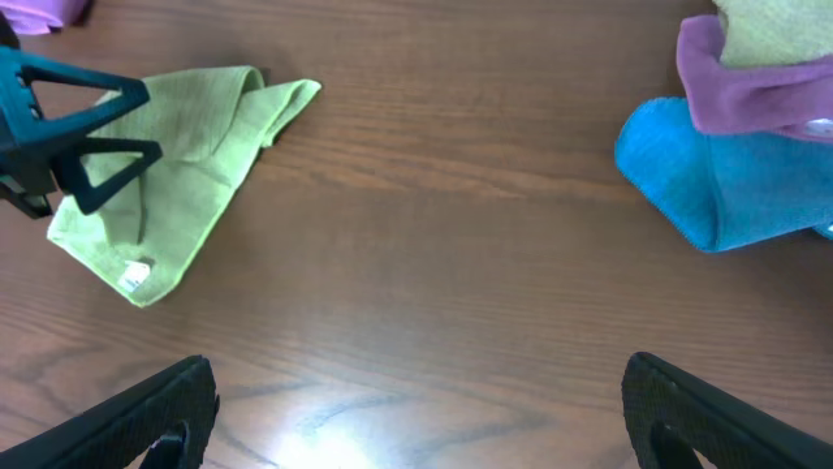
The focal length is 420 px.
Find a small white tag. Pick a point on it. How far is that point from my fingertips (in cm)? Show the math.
Where the fingertips would meet: at (411, 388), depth ≈ 9.5 cm
Small white tag: at (137, 272), depth ≈ 42.3 cm
Forward = object depth − fingertip depth = 42.3 − 9.5 = 32.8 cm
Right of the fingertips ≈ -27.8 cm
Down from the fingertips ≈ 0.6 cm
Straight-line distance = √(forward² + right² + down²) = √(32.8² + (-27.8)² + 0.6²) = 43.0 cm
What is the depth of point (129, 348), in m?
0.408
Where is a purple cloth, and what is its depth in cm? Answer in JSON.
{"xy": [776, 98], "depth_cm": 31.2}
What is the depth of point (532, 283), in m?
0.355
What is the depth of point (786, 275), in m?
0.322
